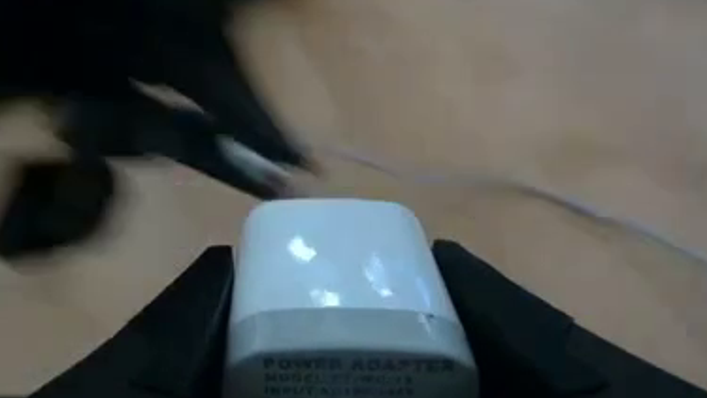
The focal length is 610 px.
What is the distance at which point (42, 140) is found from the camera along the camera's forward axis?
515 millimetres

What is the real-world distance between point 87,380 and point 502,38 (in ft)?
1.447

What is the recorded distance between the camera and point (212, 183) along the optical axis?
423 millimetres

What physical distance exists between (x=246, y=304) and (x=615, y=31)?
422 millimetres

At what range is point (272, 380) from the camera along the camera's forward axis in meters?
0.070

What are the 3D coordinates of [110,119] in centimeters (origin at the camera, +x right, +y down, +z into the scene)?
(-8.7, -2.8, 21.0)

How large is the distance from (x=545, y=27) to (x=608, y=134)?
4.66 inches

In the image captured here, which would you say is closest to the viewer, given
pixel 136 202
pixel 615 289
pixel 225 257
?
pixel 225 257

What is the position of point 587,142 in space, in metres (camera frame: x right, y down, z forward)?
(0.133, -0.033, 0.372)

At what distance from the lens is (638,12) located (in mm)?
442

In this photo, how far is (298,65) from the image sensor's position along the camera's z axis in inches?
19.55

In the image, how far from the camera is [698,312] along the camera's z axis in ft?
0.956

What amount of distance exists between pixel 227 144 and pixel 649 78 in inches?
11.64

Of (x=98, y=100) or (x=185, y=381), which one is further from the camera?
(x=98, y=100)

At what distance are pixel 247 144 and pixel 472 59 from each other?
0.929 ft

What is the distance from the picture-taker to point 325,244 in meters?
0.089

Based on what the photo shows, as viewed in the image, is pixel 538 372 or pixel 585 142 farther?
pixel 585 142

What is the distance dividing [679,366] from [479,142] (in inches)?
6.50

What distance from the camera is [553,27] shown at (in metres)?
0.451

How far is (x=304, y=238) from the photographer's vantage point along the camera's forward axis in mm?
90

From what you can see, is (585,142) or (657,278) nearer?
(657,278)

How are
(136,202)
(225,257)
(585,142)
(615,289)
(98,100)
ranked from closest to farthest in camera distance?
(225,257) < (98,100) < (615,289) < (585,142) < (136,202)

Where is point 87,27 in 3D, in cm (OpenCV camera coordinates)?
(-9.1, -5.9, 19.8)
